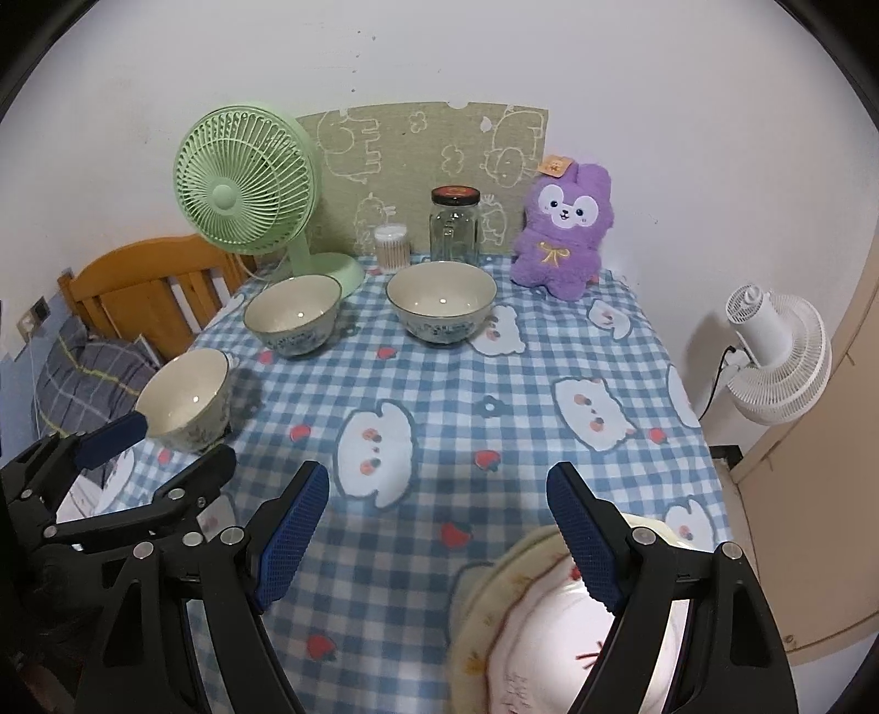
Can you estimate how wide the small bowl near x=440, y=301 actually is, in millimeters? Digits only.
115
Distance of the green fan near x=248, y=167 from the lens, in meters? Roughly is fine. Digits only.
0.28
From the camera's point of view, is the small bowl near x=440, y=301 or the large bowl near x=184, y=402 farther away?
small bowl
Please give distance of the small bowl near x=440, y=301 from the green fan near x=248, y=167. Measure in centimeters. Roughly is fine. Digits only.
29
